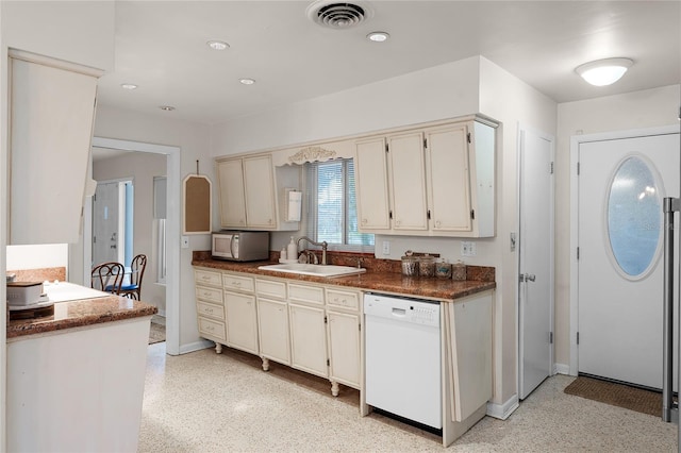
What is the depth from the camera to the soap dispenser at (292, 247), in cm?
449.2
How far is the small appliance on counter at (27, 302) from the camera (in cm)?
201.2
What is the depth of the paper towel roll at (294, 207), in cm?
450.4
